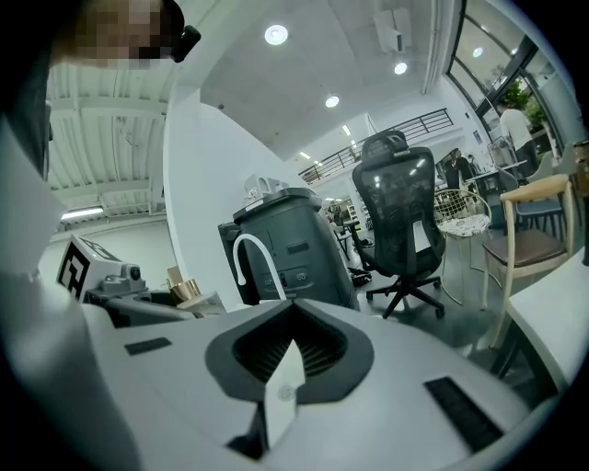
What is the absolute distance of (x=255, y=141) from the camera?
9.060 ft

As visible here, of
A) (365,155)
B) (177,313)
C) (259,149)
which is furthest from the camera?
(259,149)

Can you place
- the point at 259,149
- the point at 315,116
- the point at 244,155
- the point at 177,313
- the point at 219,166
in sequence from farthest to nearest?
the point at 315,116, the point at 259,149, the point at 244,155, the point at 219,166, the point at 177,313

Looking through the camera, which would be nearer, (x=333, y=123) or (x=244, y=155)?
(x=244, y=155)

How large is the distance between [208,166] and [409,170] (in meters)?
2.23

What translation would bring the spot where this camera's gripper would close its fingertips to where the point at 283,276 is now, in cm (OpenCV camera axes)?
(-5.2, 20.0, 67.4)

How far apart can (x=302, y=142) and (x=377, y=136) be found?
5778 mm

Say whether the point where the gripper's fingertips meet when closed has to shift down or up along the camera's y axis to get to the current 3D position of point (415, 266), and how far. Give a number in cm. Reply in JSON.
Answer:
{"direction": "down", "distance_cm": 12.3}

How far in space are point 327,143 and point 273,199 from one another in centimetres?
581.9

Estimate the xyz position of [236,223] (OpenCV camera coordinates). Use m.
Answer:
(-0.379, -0.064, 0.882)

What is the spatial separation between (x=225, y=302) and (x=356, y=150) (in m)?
6.10

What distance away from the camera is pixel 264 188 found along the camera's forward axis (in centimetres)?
216.3

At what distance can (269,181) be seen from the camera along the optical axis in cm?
230.6

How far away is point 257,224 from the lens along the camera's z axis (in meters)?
0.82

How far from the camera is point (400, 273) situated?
2.086 ft

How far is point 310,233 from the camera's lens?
2.463 feet

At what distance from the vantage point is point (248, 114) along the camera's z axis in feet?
12.66

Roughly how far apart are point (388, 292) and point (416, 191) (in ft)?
2.23

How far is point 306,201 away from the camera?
0.77 metres

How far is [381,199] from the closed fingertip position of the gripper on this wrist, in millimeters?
726

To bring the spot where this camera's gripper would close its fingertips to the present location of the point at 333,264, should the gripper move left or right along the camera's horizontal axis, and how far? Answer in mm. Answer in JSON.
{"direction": "right", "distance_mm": 237}

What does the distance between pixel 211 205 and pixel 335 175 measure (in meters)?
5.03

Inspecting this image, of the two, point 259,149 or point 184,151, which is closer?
point 184,151

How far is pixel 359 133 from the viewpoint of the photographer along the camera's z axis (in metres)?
4.59

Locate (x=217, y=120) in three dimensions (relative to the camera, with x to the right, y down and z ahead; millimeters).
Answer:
(-1496, -2212, 2075)

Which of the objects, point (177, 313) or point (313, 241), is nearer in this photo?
point (177, 313)

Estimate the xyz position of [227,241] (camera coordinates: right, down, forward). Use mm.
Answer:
(-537, 71, 1063)
